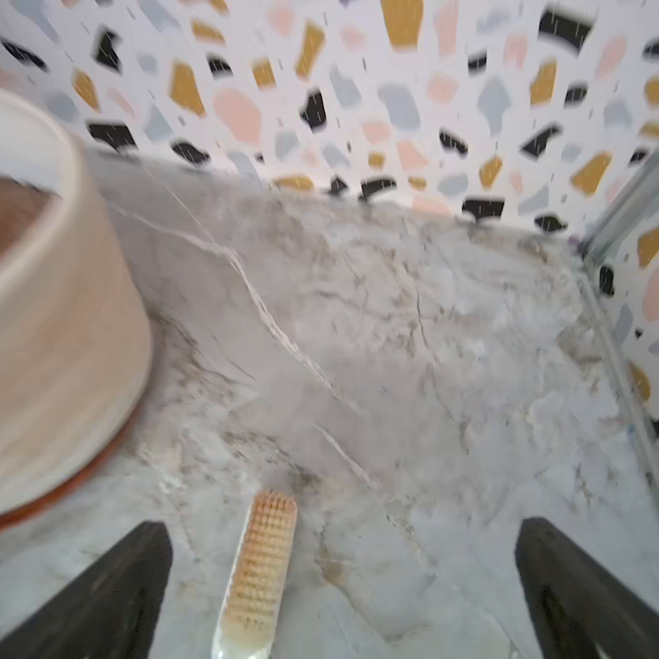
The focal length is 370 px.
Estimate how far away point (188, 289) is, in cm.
36.7
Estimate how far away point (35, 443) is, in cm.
19.4
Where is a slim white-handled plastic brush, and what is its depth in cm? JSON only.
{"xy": [245, 632], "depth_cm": 21.4}
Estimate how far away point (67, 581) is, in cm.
23.1
